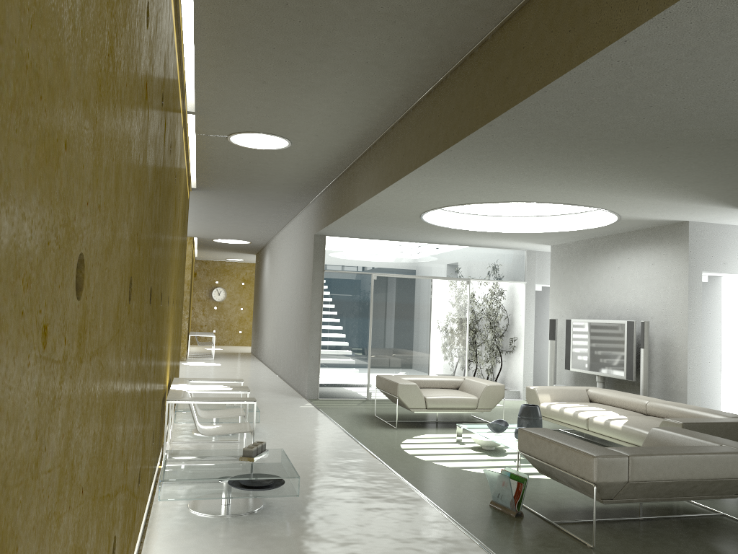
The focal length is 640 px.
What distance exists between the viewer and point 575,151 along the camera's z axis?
4856mm

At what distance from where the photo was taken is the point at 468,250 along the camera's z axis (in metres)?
11.3

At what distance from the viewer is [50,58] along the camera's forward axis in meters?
0.96

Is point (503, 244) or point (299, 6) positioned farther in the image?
point (503, 244)

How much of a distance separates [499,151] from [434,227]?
14.0ft

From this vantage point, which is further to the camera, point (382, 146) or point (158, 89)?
point (382, 146)

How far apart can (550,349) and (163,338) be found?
7.01m

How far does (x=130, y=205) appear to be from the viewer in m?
2.12

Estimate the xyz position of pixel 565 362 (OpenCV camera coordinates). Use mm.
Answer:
(3000, 1305, 9763)

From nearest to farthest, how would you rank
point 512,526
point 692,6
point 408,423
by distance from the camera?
point 692,6, point 512,526, point 408,423

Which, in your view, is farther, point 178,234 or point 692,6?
point 178,234

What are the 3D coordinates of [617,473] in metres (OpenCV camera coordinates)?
(1.57, 1.24, 4.04)

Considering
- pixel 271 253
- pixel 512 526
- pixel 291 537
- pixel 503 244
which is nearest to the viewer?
pixel 291 537

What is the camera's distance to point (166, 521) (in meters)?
4.18

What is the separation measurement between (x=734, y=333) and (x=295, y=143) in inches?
233

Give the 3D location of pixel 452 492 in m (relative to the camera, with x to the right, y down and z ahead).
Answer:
(0.68, 1.74, 5.17)

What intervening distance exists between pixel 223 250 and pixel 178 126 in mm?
15821

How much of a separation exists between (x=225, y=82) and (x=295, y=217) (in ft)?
24.3

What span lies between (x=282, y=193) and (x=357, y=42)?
5980 mm

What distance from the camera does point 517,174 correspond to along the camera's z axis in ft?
18.7

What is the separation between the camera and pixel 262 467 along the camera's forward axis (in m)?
4.51

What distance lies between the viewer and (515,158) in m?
5.13

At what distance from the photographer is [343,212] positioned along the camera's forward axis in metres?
8.48
